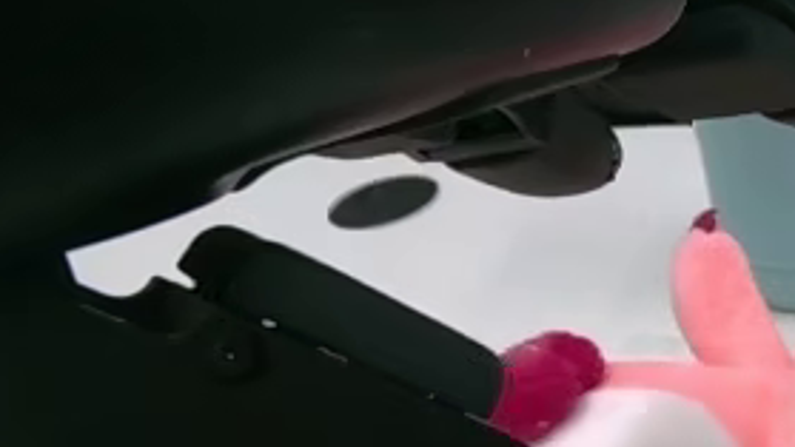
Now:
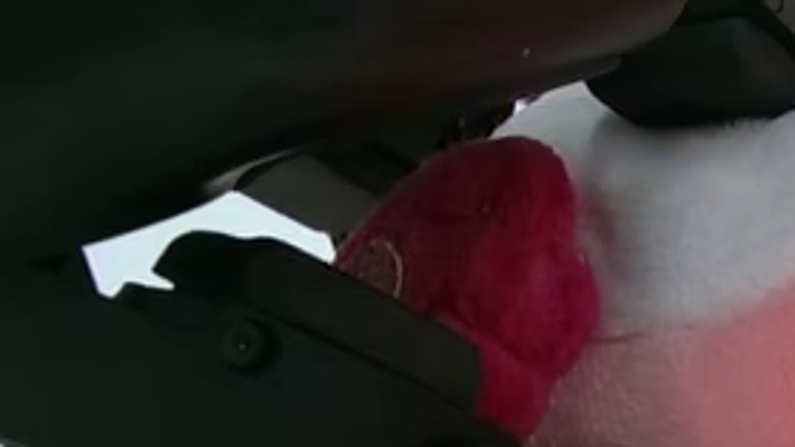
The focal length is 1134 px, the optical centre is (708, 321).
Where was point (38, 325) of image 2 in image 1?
on the gripper
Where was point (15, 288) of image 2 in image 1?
on the gripper
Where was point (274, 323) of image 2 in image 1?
on the gripper
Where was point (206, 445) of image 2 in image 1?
on the gripper
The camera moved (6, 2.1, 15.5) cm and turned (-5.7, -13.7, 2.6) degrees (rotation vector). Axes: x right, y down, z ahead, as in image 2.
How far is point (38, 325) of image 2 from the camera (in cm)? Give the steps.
In image 1: it moves with the camera, so can't triangulate
Estimated depth ≈ 7.5 cm
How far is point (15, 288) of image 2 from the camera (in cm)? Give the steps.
In image 1: it moves with the camera, so can't triangulate
Estimated depth ≈ 7.4 cm
